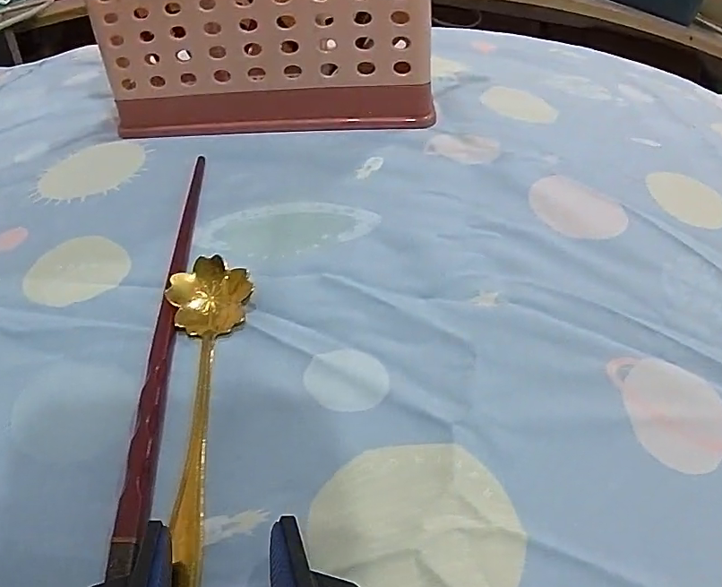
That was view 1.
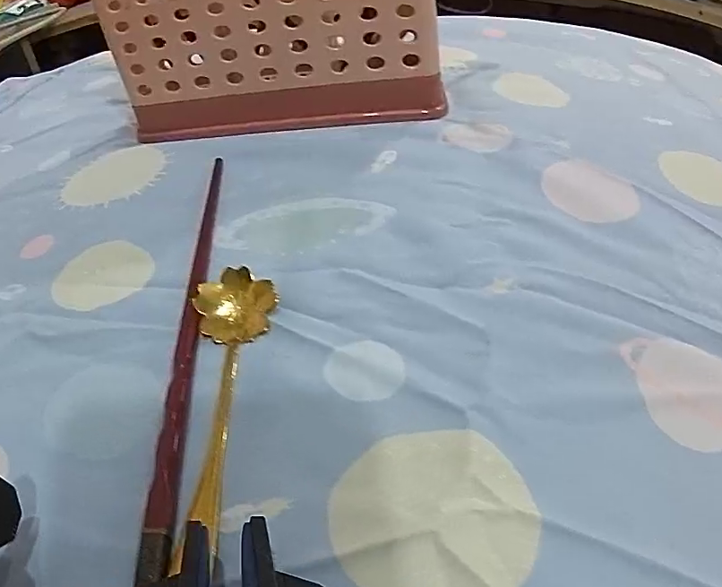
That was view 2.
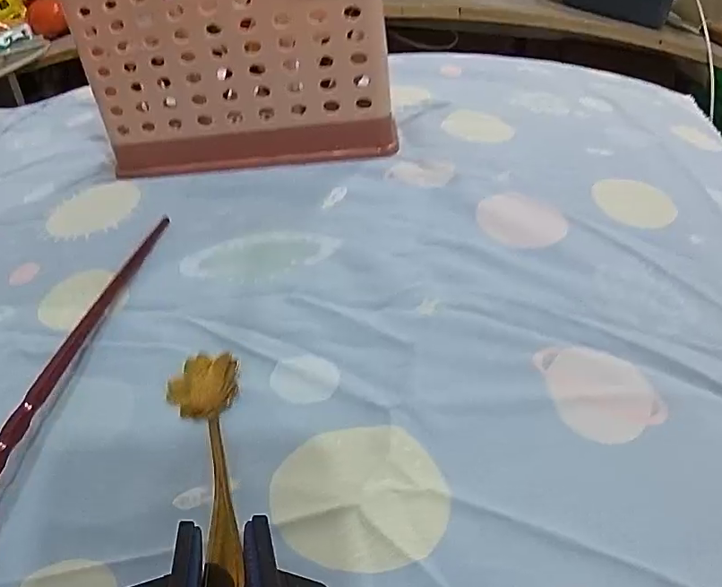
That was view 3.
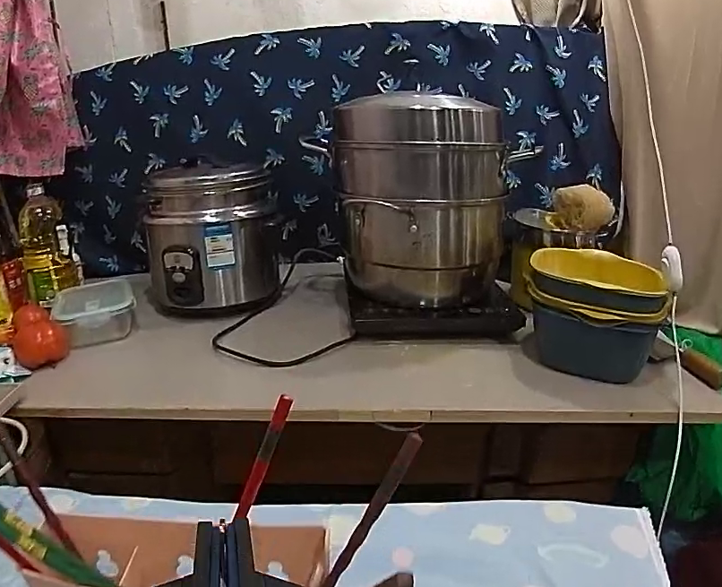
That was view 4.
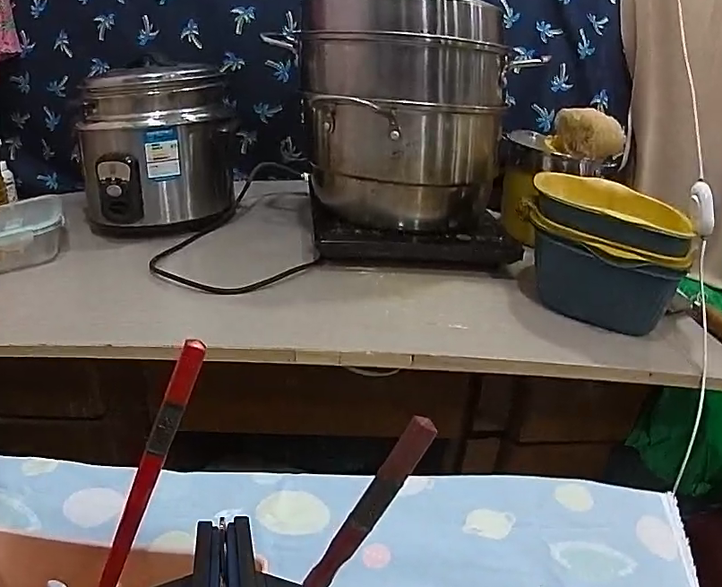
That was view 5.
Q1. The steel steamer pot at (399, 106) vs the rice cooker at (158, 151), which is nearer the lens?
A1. steel steamer pot

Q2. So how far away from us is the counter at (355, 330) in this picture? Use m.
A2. 0.581

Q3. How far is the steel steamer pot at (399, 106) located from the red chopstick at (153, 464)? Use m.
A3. 0.569

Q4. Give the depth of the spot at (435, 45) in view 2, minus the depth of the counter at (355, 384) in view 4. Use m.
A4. -0.454

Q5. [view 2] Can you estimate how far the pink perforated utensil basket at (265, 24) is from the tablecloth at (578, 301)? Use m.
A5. 0.202

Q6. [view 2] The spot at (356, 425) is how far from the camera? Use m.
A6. 0.150

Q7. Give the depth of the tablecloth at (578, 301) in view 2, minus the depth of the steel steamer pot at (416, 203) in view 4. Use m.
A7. -0.617

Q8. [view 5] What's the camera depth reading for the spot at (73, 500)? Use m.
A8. 0.360

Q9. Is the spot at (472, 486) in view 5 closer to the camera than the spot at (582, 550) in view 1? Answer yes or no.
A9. no

